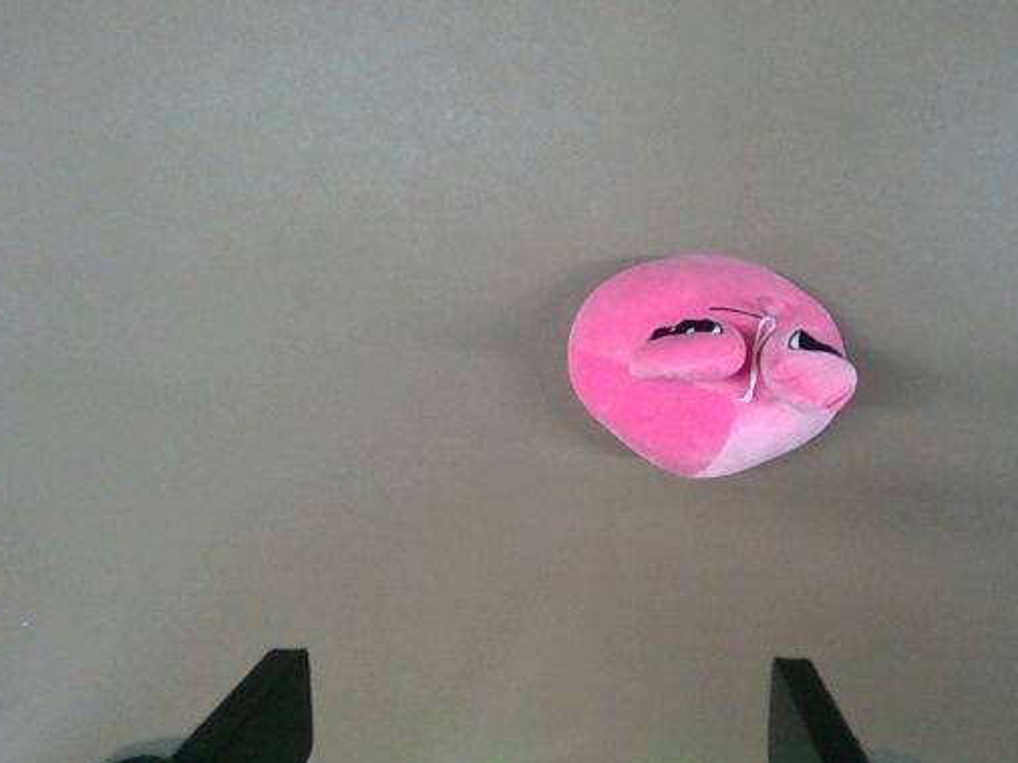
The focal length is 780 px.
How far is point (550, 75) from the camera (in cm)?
56.1
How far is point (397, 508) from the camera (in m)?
0.642
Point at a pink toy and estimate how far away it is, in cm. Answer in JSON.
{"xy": [707, 361], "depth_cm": 40.6}
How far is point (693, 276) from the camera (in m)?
0.489
